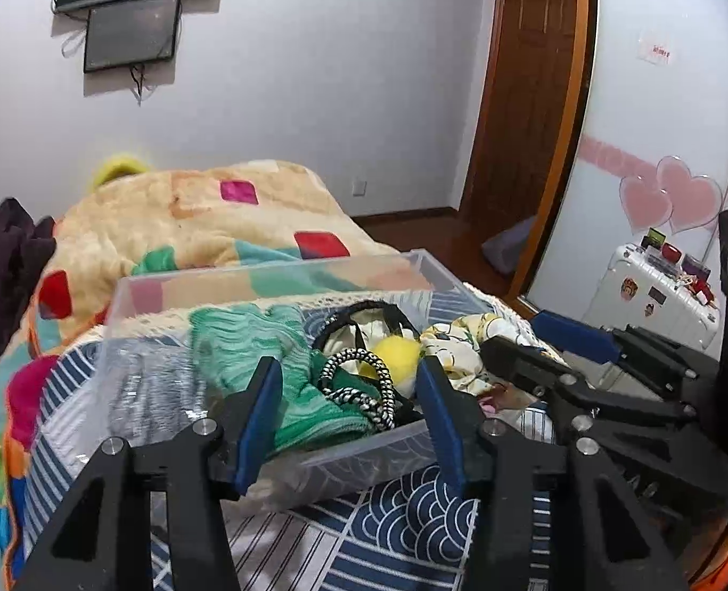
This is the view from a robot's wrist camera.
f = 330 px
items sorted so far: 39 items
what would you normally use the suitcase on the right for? packing clothes for travel
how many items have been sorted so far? 39 items
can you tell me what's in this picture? a clear plastic bin of cloth items sits on a patterned cover in a bedroom, with black and blue gripper fingers in front and a colorful blanket behind it.
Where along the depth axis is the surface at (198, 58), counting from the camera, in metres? 0.954 m.
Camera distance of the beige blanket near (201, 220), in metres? 0.545 m.
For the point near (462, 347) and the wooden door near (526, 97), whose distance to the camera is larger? The wooden door.
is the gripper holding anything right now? no, it doesn't seem to be
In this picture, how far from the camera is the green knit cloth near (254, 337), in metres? 0.146 m.
